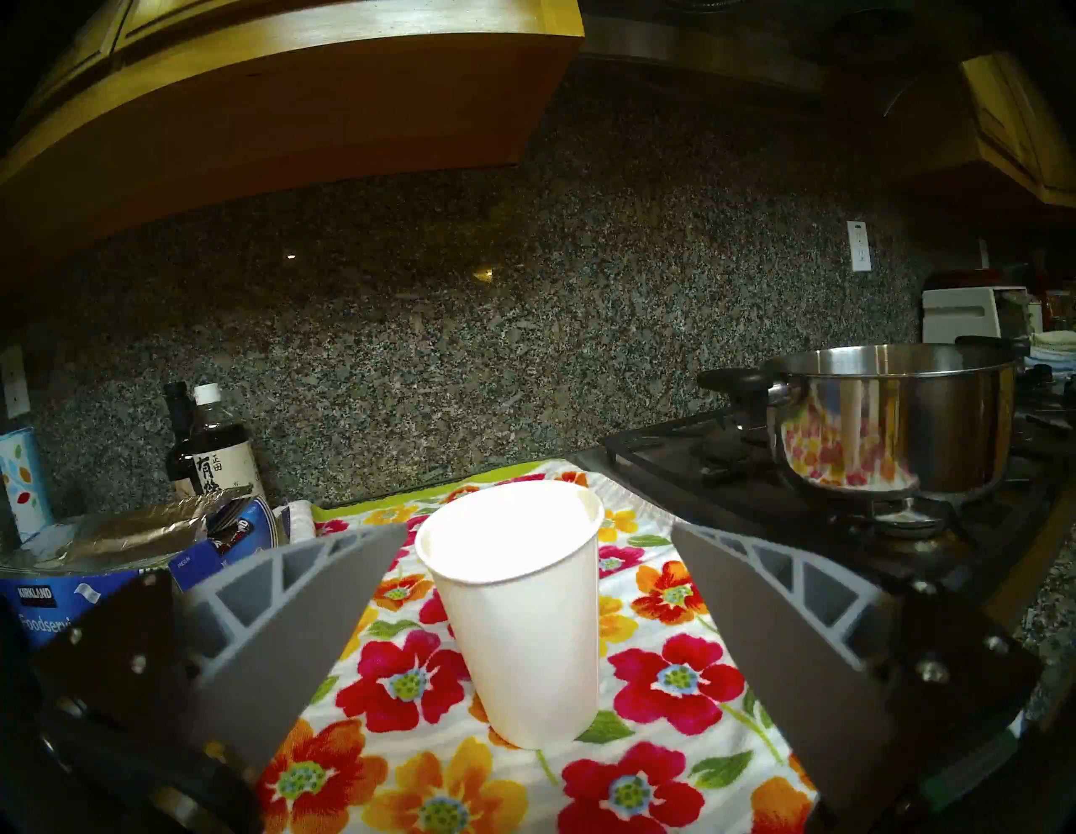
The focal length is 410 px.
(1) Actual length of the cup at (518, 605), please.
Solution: Roughly 12.4 cm at its longest.
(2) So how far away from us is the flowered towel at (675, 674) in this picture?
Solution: Roughly 20.5 cm from the viewpoint.
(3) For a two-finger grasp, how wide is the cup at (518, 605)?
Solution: I'd say 6.5 cm.
